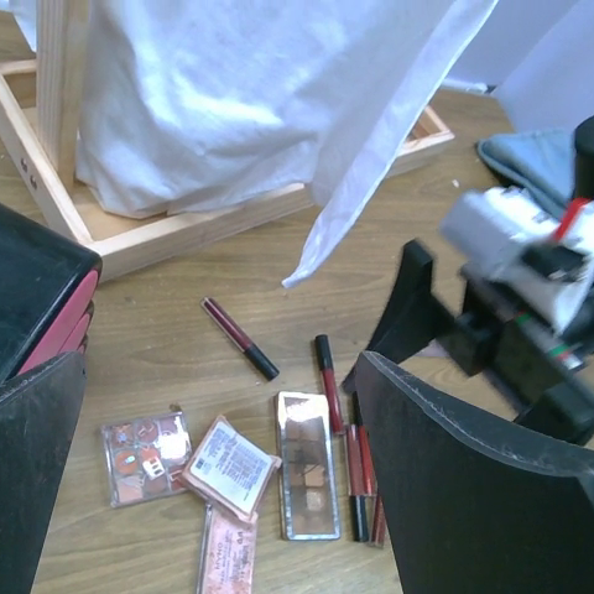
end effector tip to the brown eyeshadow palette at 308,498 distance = 32.3 cm
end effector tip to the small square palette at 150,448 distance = 27.6 cm
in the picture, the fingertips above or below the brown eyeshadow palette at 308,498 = above
